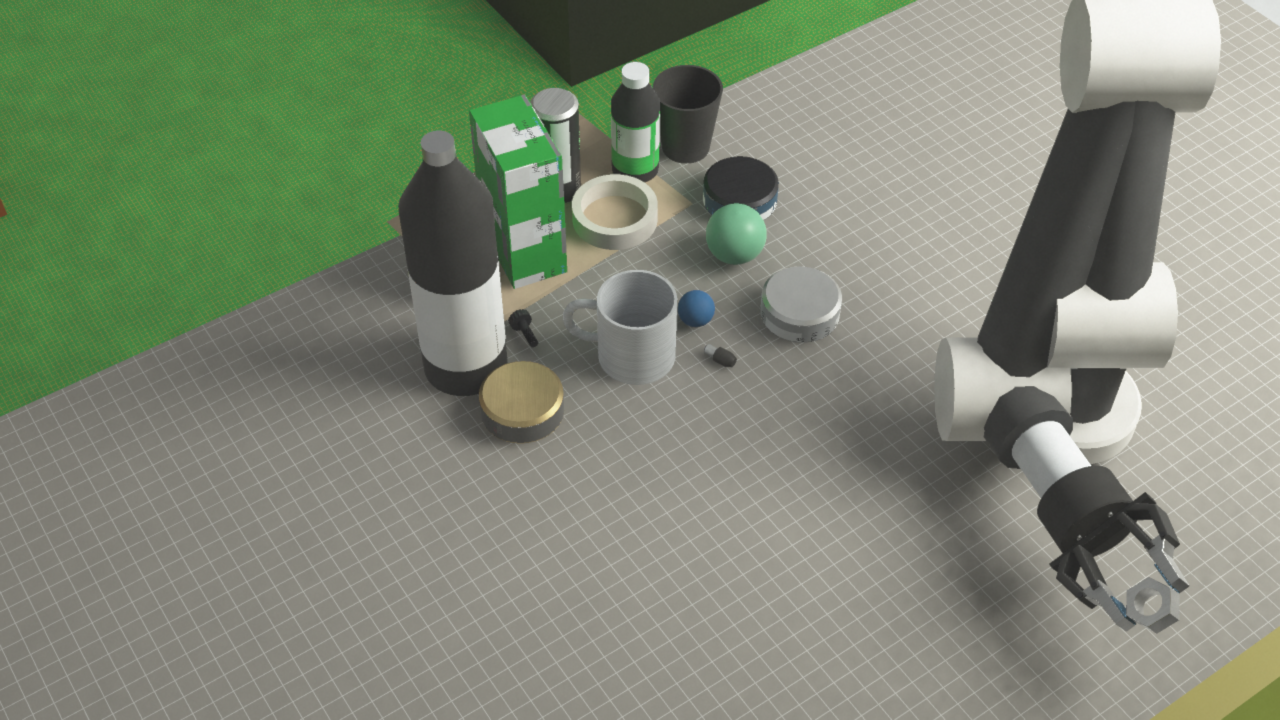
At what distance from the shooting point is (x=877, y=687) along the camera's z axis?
1.42 metres

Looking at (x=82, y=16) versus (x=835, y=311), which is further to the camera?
(x=82, y=16)

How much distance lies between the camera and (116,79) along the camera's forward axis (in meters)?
3.09

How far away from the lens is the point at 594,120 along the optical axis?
3016 mm

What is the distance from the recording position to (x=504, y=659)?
4.700ft

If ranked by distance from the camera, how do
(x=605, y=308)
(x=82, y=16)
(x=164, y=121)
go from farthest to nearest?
(x=82, y=16) > (x=164, y=121) > (x=605, y=308)

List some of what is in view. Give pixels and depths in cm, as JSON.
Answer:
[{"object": "plug", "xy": [721, 355], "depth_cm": 164.4}, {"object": "can", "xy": [521, 402], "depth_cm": 157.8}]

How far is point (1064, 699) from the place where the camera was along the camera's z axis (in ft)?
4.62

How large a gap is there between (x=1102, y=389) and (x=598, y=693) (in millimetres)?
565

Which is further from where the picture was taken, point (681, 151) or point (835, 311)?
point (681, 151)

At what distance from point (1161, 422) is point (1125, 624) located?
32.1 centimetres

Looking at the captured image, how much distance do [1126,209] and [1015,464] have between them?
26.2cm

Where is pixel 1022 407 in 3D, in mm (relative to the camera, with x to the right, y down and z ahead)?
(355, 44, 1466)

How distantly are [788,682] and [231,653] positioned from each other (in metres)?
0.51

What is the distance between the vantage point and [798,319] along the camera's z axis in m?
1.65

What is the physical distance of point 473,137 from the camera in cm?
166.9

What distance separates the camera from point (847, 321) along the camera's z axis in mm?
1695

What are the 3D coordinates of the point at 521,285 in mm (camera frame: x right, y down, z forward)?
(-129, -81, 1722)
